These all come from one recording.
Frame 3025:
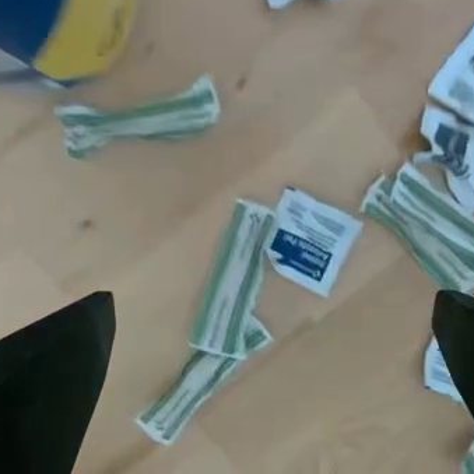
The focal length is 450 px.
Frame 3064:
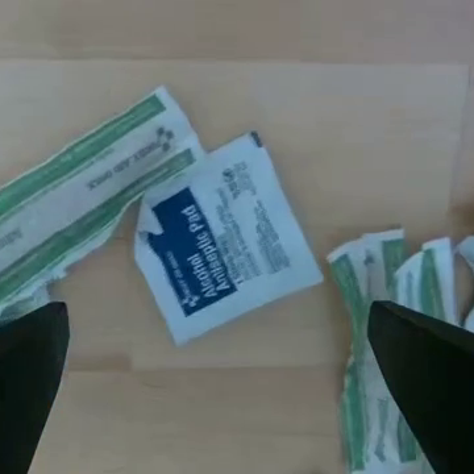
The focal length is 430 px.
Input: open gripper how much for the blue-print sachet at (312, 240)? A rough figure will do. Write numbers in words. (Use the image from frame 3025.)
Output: Two inches
